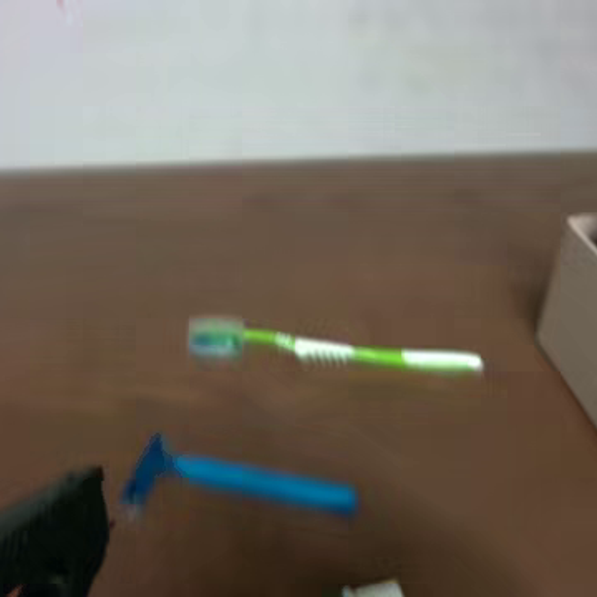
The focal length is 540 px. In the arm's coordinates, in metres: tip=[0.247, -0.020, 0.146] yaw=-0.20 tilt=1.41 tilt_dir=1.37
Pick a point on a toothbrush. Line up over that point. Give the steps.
Toothbrush: pixel (221, 337)
Going straight down, the gripper lands: below the image
Offset right in the image: about -0.082 m
Offset up in the image: about 0.218 m
Image right, in the arm's axes = (cos(yaw), sin(yaw)) = (cos(-0.20), sin(-0.20)) = (0.980, -0.199)
Image up, in the arm's axes = (-sin(yaw), cos(yaw)) = (0.199, 0.980)
Move = offset right * image right + offset up * image up = -0.082 * (0.980, -0.199) + 0.218 * (0.199, 0.980) = (-0.037, 0.230) m
New position = tip + move = (0.247, -0.020) + (-0.037, 0.230) = (0.210, 0.210) m
Distance to move = sqrt((-0.037)^2 + 0.230^2) = 0.233 m
Lined up before the move (within 0.02 m)? 0.233 >= 0.02, so no
